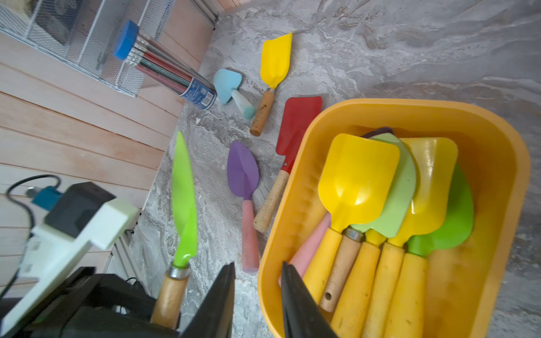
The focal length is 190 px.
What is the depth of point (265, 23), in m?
0.43
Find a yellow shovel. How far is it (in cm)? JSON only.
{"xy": [277, 48], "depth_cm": 36.0}
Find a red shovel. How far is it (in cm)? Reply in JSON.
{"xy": [303, 108], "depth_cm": 29.7}
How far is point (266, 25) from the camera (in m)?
0.43
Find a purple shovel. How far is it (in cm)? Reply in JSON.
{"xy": [243, 171], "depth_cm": 35.3}
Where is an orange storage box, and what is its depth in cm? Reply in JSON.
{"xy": [466, 269], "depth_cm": 15.4}
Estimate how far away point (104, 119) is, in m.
0.51
